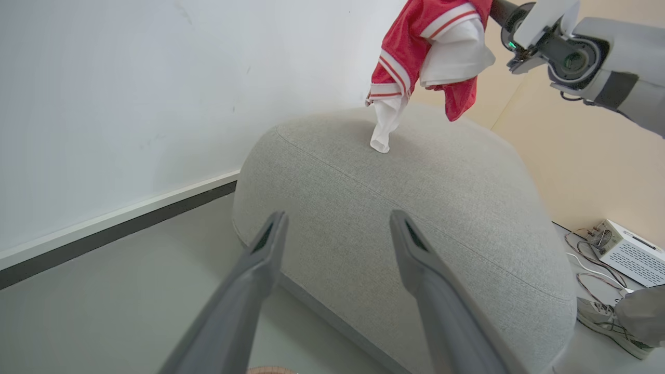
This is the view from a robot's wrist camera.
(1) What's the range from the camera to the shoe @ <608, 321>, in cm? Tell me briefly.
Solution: Along the camera's viewing axis, the shoe @ <608, 321> is 75.8 cm out.
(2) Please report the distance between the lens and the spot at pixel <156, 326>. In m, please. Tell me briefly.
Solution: The depth of the spot at pixel <156, 326> is 0.412 m.
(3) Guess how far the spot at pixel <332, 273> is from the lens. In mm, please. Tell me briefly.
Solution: The z-distance from the camera to the spot at pixel <332, 273> is 390 mm.
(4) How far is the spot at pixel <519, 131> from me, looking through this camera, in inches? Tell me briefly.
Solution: The depth of the spot at pixel <519, 131> is 45.9 in.
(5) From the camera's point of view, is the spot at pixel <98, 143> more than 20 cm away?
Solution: Yes
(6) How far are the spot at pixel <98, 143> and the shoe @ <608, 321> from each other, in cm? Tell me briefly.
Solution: The real-world distance between the spot at pixel <98, 143> and the shoe @ <608, 321> is approximately 140.9 cm.
